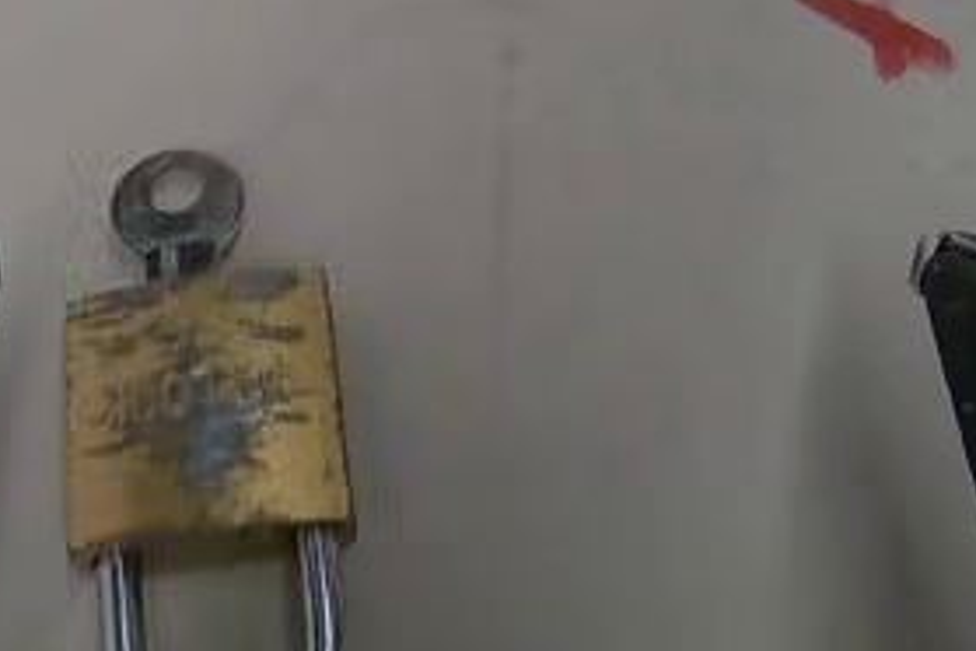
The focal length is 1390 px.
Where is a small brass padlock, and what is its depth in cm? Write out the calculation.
Pixel: (201, 372)
Edges: (68, 467), (344, 467)
Size in pixels = 344 − 68 = 276 px
True size ≈ 2.2 cm
Depth = focal length × true size / size in pixels = 1390 × 2.2 / 276 = 11.1 cm
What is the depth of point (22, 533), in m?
0.112
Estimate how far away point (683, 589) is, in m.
0.105
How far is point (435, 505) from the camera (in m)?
0.111
